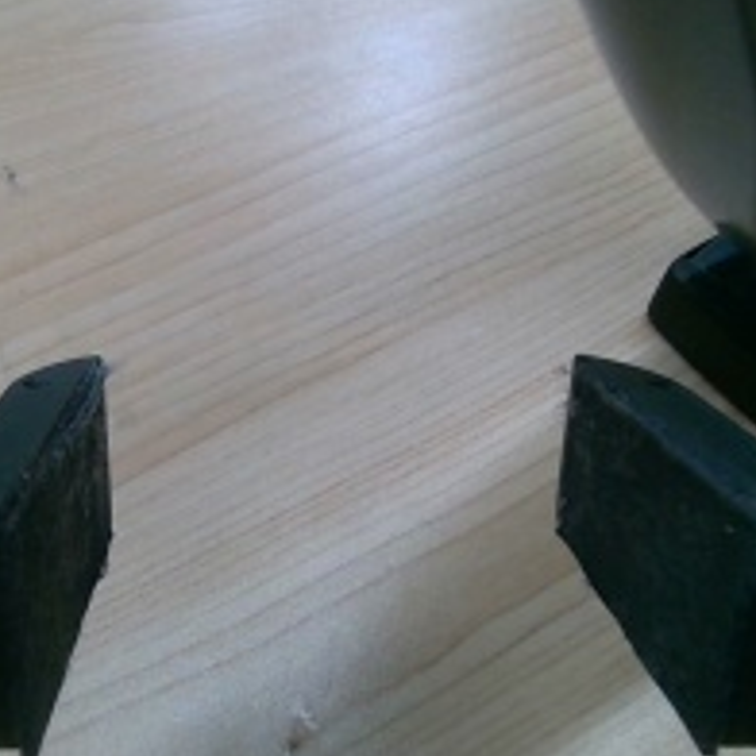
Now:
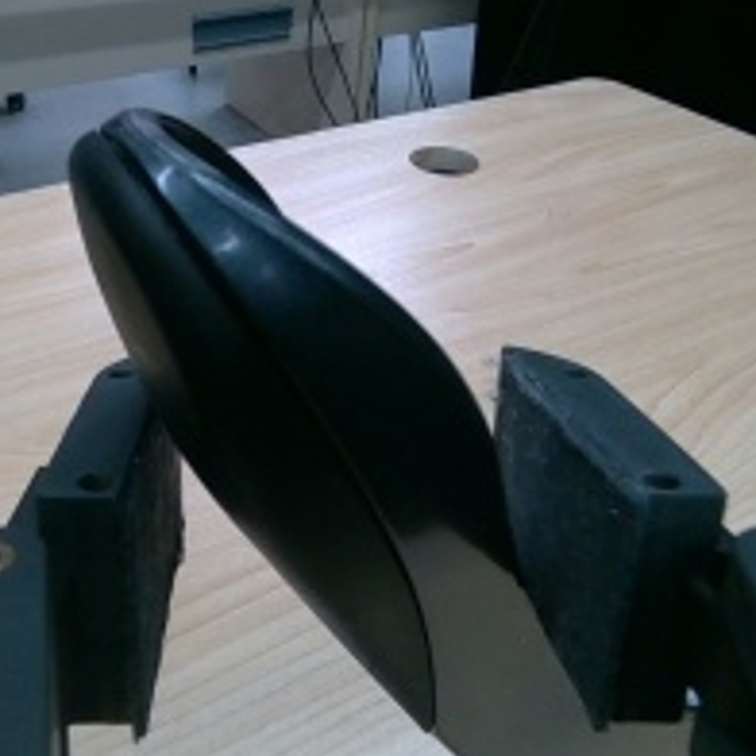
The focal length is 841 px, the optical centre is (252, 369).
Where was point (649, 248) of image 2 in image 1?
out of view
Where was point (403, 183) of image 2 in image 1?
out of view
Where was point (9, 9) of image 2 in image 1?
out of view
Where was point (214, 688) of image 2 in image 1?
[289, 254]
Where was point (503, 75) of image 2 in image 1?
out of view
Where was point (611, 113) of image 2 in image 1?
out of view
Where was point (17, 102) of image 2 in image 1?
out of view
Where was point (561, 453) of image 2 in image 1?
on the gripper
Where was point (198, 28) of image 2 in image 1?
out of view
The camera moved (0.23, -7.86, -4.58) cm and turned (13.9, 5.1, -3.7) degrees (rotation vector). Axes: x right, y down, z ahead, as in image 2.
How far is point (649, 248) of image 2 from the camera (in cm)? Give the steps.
Same point in image 1: out of view, so can't triangulate
Depth ≈ 50.0 cm
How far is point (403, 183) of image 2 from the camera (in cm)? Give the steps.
Same point in image 1: out of view, so can't triangulate
Depth ≈ 56.3 cm
